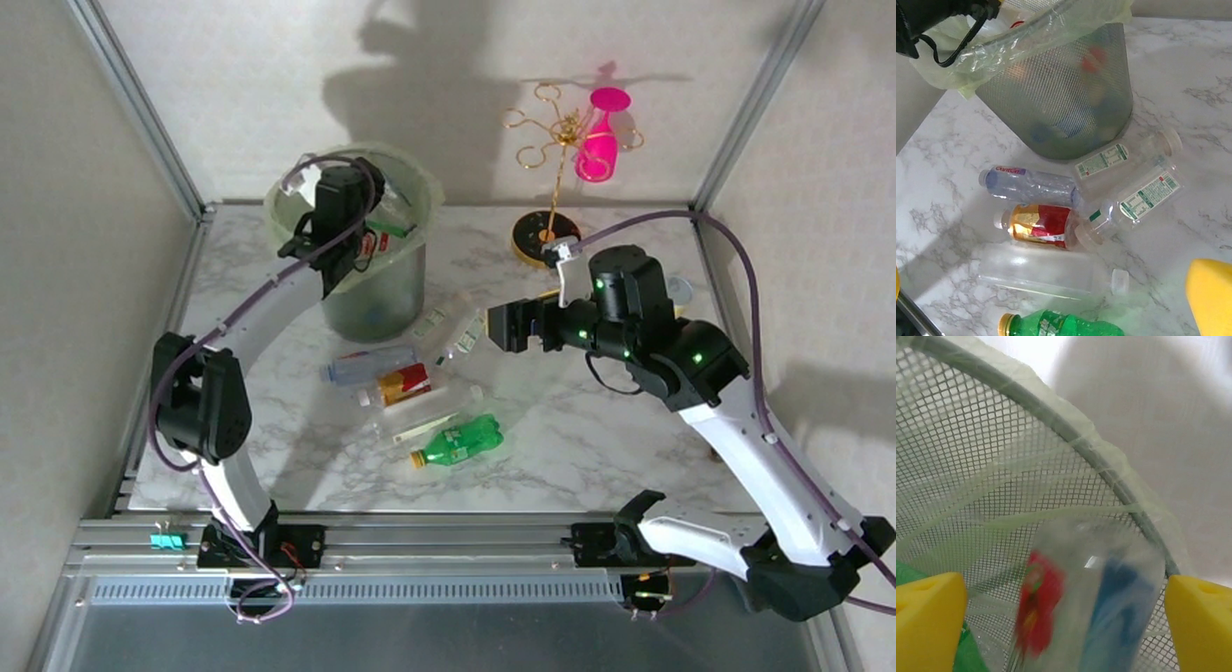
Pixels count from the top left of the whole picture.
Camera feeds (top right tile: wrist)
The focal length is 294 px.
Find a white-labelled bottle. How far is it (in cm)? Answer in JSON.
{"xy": [1115, 158], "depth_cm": 41.7}
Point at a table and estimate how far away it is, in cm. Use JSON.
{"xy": [966, 306], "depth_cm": 45.9}
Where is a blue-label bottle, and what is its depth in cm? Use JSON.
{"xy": [1029, 183], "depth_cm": 46.7}
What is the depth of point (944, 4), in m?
0.262
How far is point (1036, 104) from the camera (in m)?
0.363
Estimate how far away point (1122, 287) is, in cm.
35.0
